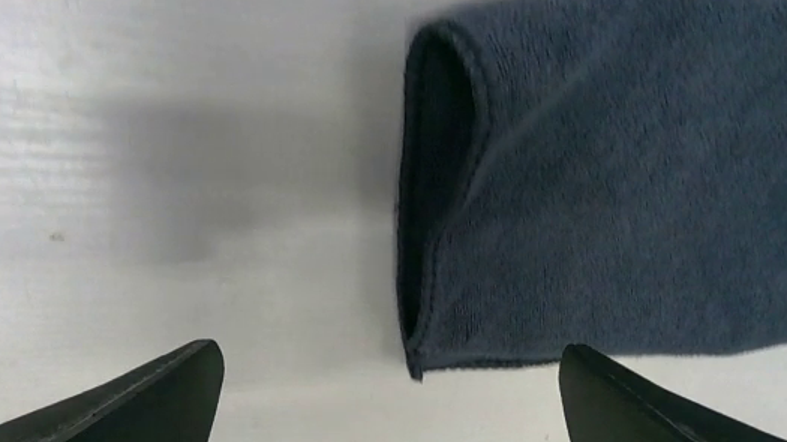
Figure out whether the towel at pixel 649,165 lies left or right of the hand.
Right.

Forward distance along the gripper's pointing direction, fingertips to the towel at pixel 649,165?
72 millimeters.

